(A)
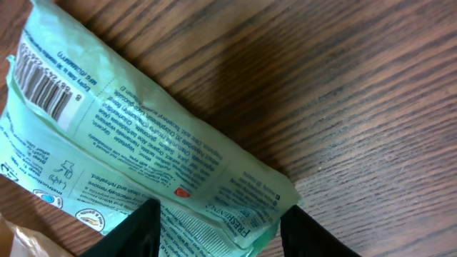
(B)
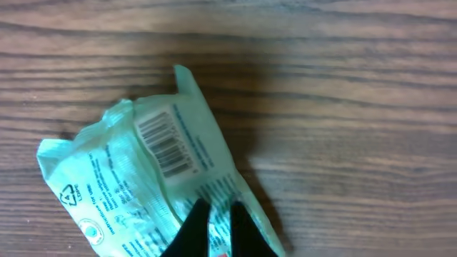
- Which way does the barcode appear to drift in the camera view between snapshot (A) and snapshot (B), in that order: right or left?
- right
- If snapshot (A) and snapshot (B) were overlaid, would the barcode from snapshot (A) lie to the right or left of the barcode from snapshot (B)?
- left
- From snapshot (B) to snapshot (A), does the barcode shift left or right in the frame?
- left
